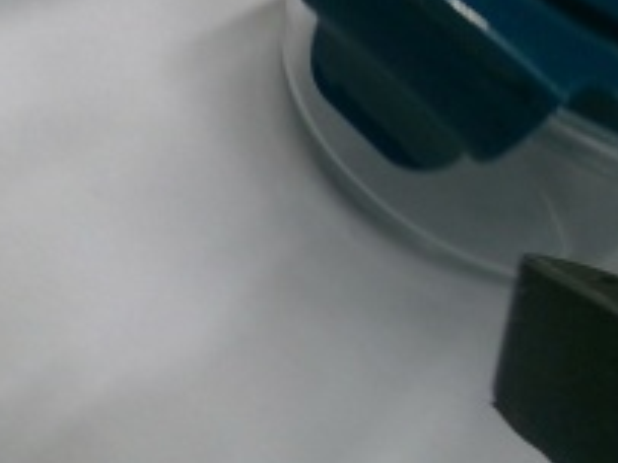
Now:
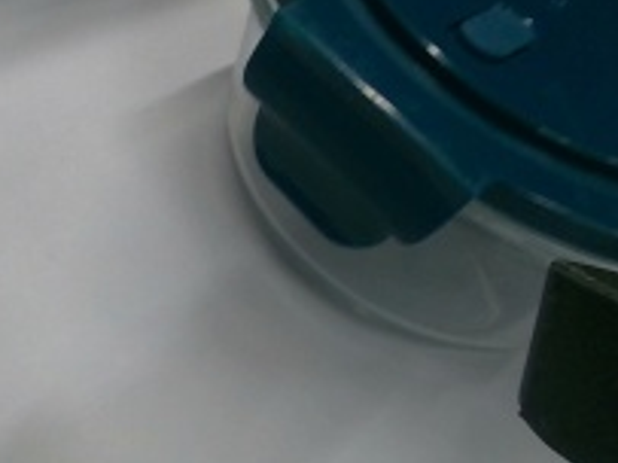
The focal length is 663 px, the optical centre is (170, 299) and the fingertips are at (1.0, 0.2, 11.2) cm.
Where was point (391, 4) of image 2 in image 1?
out of view
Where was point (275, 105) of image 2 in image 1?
[336, 17]
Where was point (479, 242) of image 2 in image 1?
[567, 157]
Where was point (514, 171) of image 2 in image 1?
[611, 75]
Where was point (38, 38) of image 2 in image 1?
out of view
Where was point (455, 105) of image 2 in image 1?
[543, 6]
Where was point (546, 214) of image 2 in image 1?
out of view
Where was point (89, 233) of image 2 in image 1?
[135, 172]
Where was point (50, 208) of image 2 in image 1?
[94, 148]
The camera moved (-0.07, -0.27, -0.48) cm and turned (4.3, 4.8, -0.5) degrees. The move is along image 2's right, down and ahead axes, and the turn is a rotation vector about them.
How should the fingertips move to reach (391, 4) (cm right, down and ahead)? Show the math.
In image 1: out of view, so can't triangulate
Depth: about 13.1 cm
Right of the camera = (x - centre x) * depth / focal length = (391 - 170) * 13.1 / 663 = 4.4 cm
Down from the camera = (y - centre y) * depth / focal length = (4 - 299) * 13.1 / 663 = -5.8 cm
Offset = (right, down, depth) - fingertips = (4.4, -5.8, 13.1) - (1.0, 0.2, 11.2) = (3.4, -6.0, 1.9) cm
Between the fingers? no
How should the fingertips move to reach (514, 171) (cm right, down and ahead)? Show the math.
In image 1: (611, 75)
Lens distortion: small, but there's too little parallax to triangulate reliably
Depth: about 11.7 cm
Right of the camera = (x - centre x) * depth / focal length = (514 - 170) * 11.7 / 663 = 6.1 cm
Down from the camera = (y - centre y) * depth / focal length = (171 - 299) * 11.7 / 663 = -2.3 cm
Offset = (right, down, depth) - fingertips = (6.1, -2.3, 11.7) - (1.0, 0.2, 11.2) = (5.1, -2.5, 0.5) cm
Between the fingers? no
